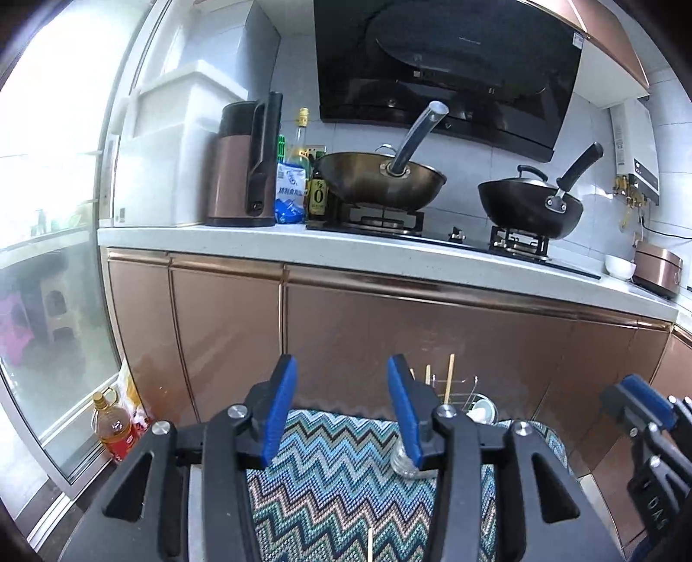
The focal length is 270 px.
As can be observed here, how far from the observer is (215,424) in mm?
68

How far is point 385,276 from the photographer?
0.399m

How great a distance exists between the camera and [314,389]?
48.6 cm

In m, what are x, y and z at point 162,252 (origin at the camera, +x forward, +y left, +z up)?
(0.447, 0.366, 0.079)

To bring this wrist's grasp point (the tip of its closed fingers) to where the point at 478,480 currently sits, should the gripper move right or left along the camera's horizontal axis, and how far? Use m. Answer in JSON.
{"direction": "right", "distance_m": 0.034}

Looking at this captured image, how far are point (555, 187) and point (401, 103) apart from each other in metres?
0.570

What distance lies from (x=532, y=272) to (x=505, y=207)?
0.277 meters

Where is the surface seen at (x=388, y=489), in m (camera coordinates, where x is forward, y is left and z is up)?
(0.324, -0.070, -0.307)

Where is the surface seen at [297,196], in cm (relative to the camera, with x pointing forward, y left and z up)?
(65.0, 11.8, 24.6)

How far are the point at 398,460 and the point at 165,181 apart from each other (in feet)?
2.123

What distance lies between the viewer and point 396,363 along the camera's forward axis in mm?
111

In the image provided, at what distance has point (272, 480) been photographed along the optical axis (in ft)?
1.031

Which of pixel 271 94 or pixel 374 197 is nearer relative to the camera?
pixel 271 94

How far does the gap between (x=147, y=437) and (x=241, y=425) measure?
33mm

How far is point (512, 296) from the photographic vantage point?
37.7 cm

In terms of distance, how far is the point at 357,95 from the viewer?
713mm

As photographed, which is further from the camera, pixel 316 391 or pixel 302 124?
pixel 302 124

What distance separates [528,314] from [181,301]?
2.177 feet

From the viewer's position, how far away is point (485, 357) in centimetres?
41.8

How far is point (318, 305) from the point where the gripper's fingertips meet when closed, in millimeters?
302

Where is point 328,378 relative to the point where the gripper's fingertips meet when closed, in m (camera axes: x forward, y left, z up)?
(0.343, 0.027, -0.128)

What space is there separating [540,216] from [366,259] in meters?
0.460

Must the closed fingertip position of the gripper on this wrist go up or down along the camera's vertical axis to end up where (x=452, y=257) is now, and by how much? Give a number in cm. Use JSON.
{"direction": "up", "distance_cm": 8.5}

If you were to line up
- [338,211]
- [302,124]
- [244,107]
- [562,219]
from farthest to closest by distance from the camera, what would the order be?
[338,211]
[302,124]
[562,219]
[244,107]

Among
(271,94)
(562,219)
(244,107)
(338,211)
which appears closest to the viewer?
(271,94)

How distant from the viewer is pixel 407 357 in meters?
0.438

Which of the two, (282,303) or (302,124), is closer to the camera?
(282,303)
